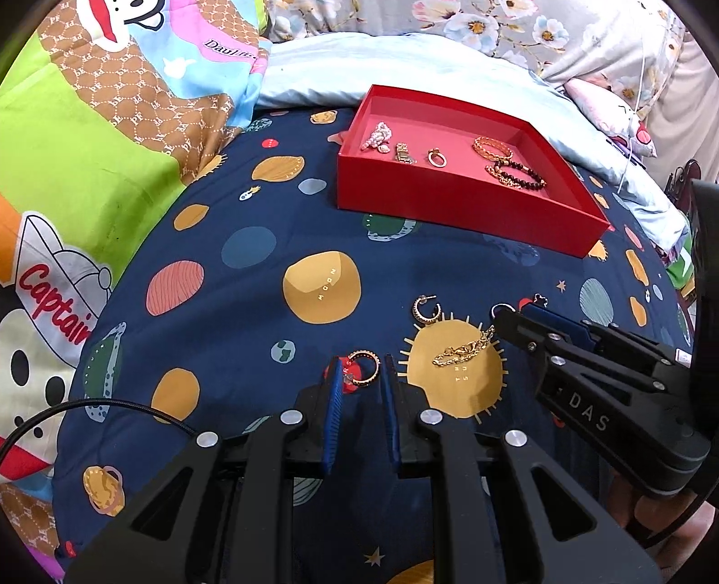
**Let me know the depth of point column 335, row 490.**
approximately 10.7 centimeters

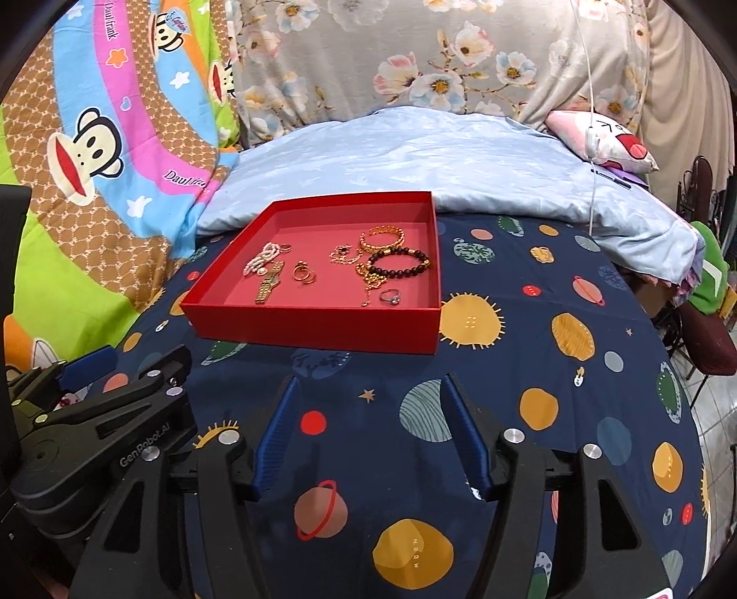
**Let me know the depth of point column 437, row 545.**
approximately 12.1 centimeters

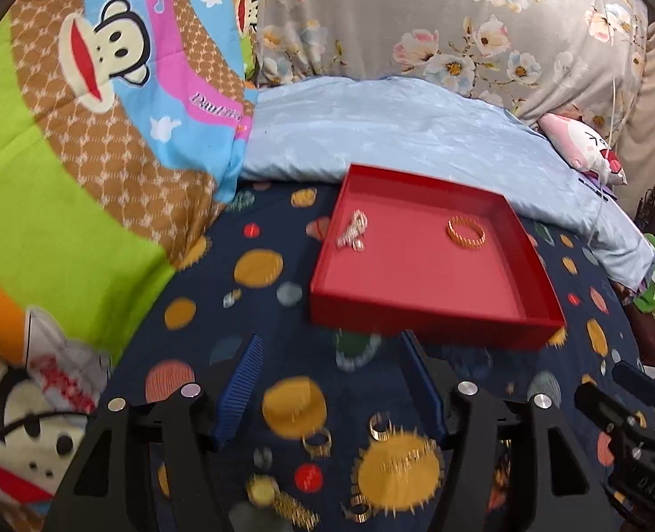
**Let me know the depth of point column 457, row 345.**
approximately 21.7 centimeters

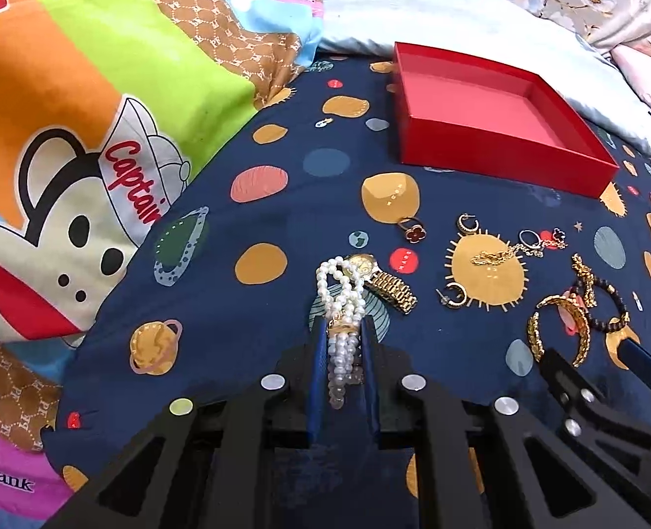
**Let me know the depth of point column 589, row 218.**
approximately 21.4 centimeters

